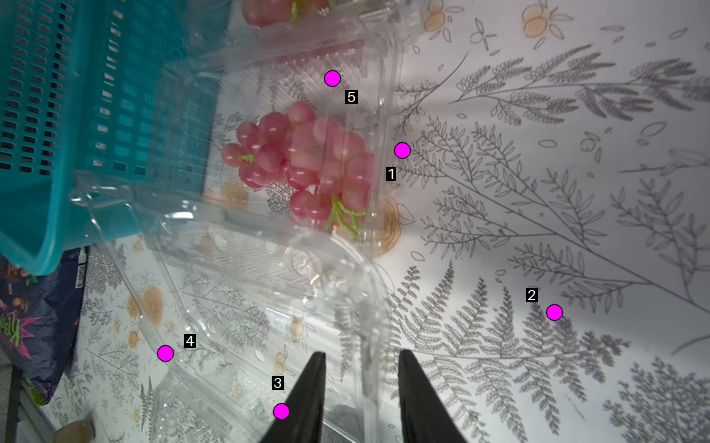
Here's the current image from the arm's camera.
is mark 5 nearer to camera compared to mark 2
No.
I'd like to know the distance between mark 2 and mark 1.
My estimate is 0.119 meters.
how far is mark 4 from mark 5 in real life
They're about 0.316 meters apart.
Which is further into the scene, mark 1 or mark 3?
The farther one is mark 1.
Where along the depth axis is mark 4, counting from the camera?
Roughly 0.273 meters from the viewpoint.
